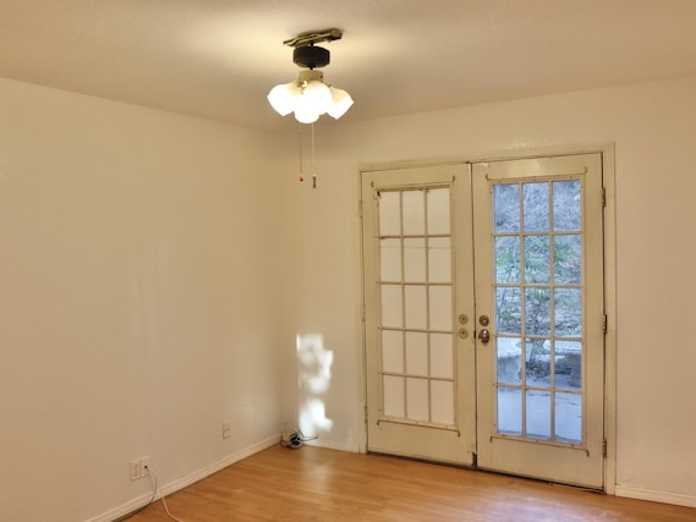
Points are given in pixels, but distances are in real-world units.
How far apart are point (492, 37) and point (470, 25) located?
20cm

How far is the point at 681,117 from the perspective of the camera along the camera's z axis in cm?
325

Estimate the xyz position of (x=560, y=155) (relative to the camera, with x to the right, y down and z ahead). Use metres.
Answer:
(1.33, -0.66, 3.57)

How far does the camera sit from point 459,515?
3315 mm

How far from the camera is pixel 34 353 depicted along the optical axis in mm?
3036

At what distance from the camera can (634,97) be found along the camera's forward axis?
336cm

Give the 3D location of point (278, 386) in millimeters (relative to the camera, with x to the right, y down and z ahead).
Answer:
(-571, 1033, 4714)

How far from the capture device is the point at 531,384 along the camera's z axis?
12.3 ft

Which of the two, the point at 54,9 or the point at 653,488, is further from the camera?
the point at 653,488

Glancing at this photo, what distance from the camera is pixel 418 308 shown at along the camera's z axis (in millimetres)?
4140

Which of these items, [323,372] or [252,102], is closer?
[252,102]

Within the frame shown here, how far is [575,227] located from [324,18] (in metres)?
2.14

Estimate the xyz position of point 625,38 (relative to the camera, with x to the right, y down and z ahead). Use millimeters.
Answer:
(1241, -995, 2540)

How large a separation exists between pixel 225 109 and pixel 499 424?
110 inches

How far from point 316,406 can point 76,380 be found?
1.92 m

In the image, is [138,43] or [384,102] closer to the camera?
[138,43]

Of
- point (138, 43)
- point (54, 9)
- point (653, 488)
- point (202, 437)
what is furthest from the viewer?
point (202, 437)

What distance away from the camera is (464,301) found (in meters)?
3.96

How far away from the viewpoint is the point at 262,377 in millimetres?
4560

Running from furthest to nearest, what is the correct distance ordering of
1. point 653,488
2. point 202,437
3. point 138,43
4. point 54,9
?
point 202,437, point 653,488, point 138,43, point 54,9

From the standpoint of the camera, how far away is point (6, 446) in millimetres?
2915

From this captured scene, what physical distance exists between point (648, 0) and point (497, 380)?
2.51 metres

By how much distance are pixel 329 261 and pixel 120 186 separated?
5.41ft
